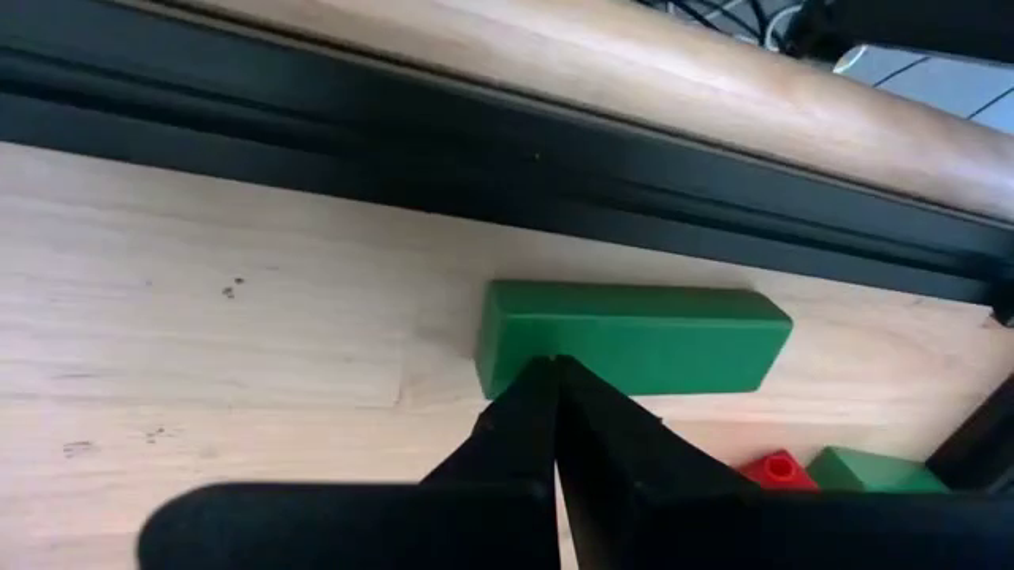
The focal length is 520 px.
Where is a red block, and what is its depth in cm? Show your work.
Position in the image: (777, 472)
Edges: (739, 467), (804, 470)
Apparent size = √((804 - 739)² + (470 - 467)²) = 65 px
True size ≈ 2.1 cm
Depth = focal length × true size / apparent size = 520 × 2.1 / 65 = 16.8 cm
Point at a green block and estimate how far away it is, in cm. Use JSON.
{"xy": [667, 339], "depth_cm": 11.9}
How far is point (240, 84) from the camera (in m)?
0.066
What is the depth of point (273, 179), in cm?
7.4
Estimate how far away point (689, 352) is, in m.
0.123
